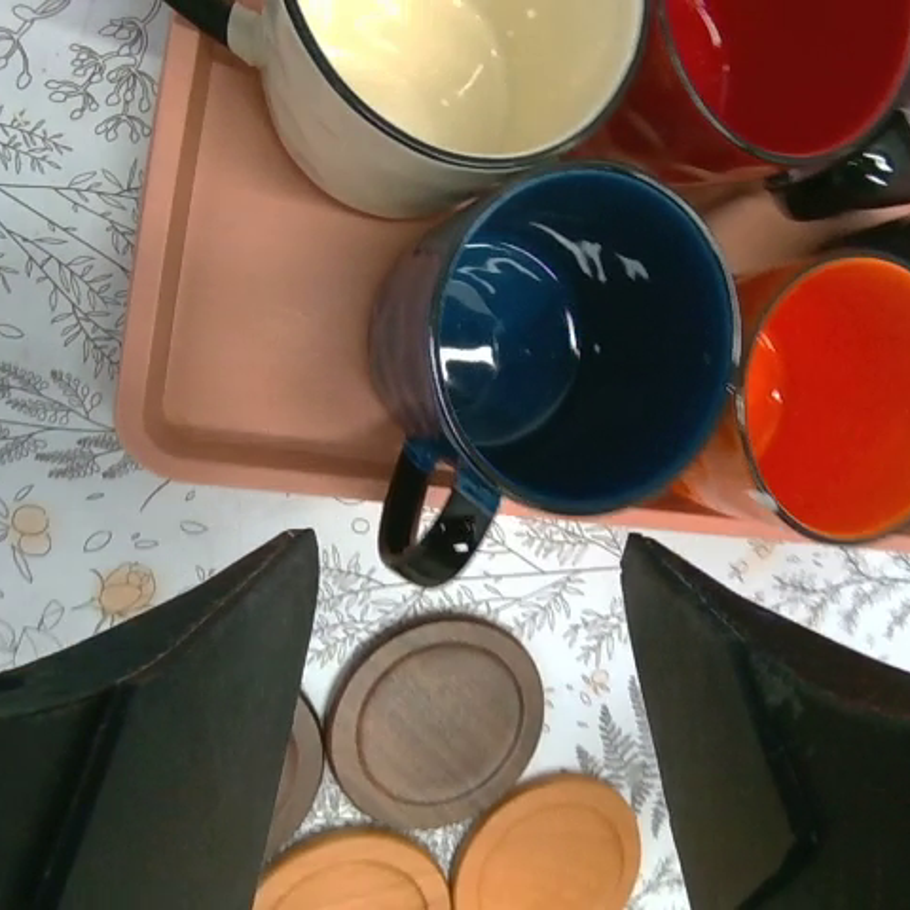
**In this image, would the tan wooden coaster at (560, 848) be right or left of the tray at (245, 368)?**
right

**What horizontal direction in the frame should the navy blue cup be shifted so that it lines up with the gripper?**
left

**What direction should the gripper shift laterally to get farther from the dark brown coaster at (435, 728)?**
right

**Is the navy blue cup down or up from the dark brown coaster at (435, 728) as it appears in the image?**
up

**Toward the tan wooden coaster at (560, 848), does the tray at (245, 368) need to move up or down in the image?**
down

